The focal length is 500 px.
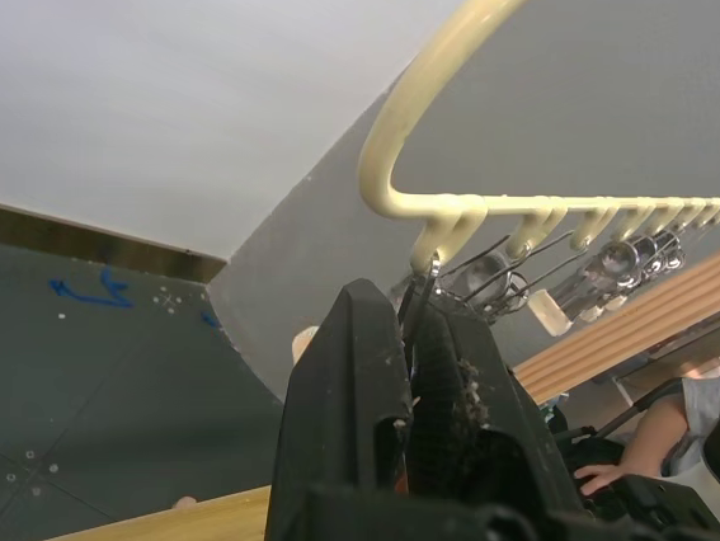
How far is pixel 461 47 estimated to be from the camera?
0.07 metres

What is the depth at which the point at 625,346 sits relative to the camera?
1.685 feet

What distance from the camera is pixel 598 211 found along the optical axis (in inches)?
4.87

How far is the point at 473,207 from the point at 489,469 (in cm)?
4.5

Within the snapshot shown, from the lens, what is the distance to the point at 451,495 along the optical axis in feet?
0.22

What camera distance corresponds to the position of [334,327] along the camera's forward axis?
0.255 feet

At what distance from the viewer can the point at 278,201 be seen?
1.07m

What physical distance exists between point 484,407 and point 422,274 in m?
0.03

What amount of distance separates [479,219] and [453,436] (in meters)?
0.04

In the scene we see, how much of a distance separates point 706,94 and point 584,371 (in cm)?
36.6

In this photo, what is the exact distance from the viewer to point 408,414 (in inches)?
2.54

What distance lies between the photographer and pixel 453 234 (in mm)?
92

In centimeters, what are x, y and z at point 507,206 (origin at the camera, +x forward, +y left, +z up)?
(9.5, -2.8, 1.2)

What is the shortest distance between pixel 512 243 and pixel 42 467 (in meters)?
0.90

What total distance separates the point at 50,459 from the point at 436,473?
36.19 inches

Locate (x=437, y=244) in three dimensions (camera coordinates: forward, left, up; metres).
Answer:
(0.093, -0.014, 0.005)

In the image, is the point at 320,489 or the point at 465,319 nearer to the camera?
the point at 320,489

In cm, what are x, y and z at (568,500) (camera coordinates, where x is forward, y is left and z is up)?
(6.2, -2.6, -2.9)

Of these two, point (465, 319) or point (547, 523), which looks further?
point (465, 319)

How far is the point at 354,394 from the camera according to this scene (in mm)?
66
